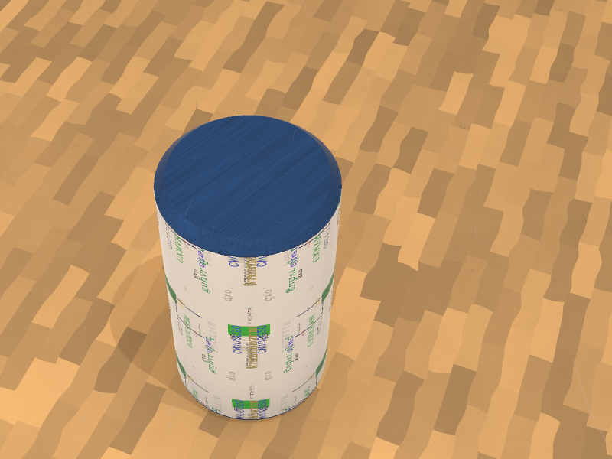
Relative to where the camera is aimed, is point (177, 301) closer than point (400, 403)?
Yes

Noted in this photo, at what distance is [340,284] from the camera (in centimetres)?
45.7

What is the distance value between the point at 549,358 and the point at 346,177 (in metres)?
0.14

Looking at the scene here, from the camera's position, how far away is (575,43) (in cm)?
57.4

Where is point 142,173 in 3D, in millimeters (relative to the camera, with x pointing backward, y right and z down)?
(-497, -84, -29)

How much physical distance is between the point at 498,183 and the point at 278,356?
186 millimetres

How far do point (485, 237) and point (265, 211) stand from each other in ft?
0.61

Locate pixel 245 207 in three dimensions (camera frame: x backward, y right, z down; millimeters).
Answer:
(-325, -20, -7)

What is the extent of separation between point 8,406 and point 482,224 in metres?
0.24

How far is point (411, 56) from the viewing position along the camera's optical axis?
0.56 m

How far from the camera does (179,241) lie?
0.33 metres

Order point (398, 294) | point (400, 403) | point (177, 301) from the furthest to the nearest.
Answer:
point (398, 294), point (400, 403), point (177, 301)

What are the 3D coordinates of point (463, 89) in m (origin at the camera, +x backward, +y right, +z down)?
(-0.545, 0.090, -0.079)

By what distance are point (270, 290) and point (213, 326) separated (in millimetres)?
33

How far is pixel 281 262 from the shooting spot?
32.4cm

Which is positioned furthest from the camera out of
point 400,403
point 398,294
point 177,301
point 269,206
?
point 398,294

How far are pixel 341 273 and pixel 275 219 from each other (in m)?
0.14

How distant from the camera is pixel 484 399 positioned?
0.42 metres

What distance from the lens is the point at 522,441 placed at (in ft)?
1.34

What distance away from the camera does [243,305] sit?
340 millimetres

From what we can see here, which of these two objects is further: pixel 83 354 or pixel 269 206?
pixel 83 354

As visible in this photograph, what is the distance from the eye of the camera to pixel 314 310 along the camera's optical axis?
36.3 centimetres

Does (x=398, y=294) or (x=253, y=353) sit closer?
(x=253, y=353)
